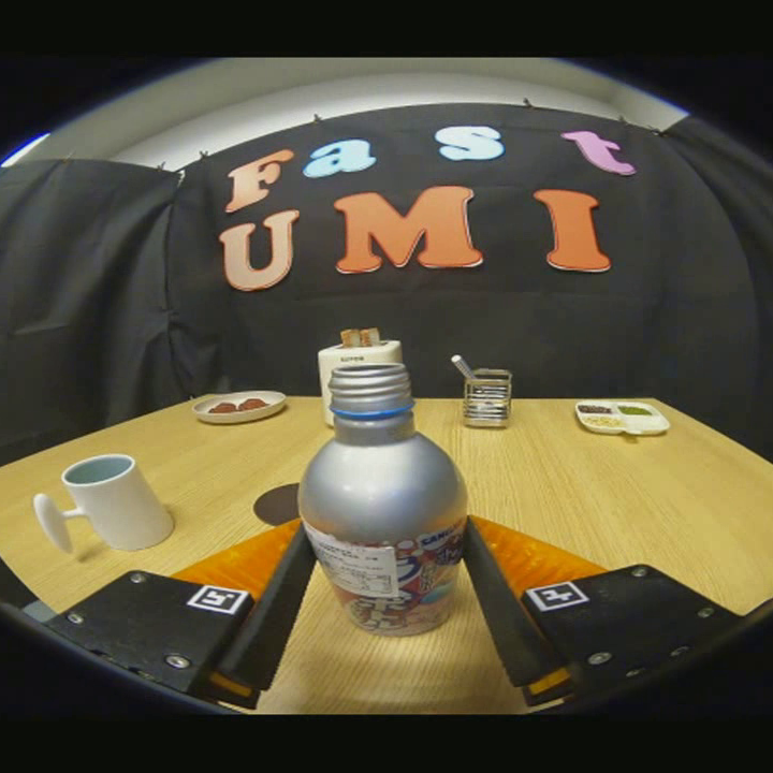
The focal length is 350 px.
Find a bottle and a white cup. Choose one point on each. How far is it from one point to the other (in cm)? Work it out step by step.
Bottle: at (380, 495), depth ≈ 10.9 cm
White cup: at (107, 486), depth ≈ 19.9 cm
Gap across the image ≈ 20.9 cm
Depth gap = 19.9 - 10.9 = 9.0 cm
Distance = √(gap across the image² + depth gap²) = √(20.9² + 9.0²) = 22.8 cm
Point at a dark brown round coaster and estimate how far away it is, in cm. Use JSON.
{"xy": [275, 506], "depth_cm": 32.5}
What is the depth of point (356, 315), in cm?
83.8
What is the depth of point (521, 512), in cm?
28.1
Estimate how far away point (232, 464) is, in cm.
43.2
